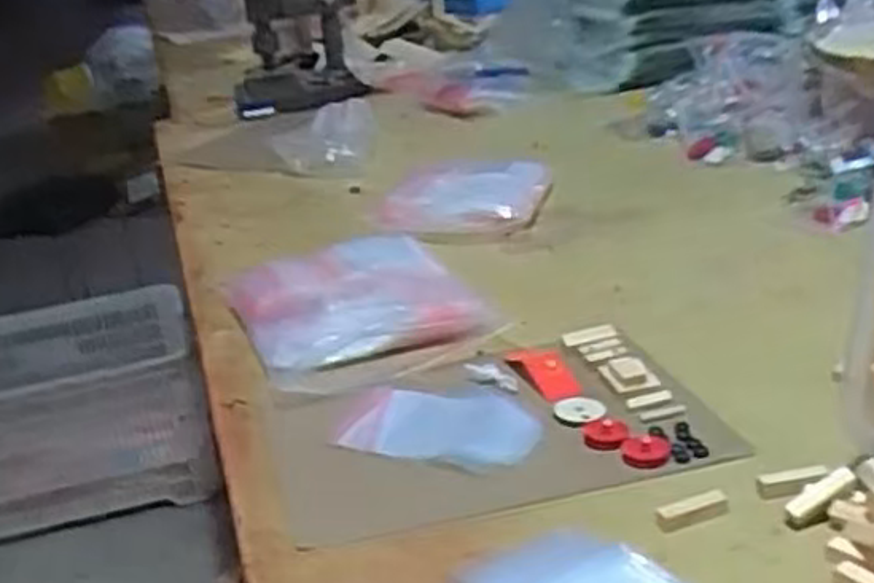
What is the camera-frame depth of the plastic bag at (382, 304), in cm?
89.4
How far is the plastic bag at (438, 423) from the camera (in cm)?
73.4
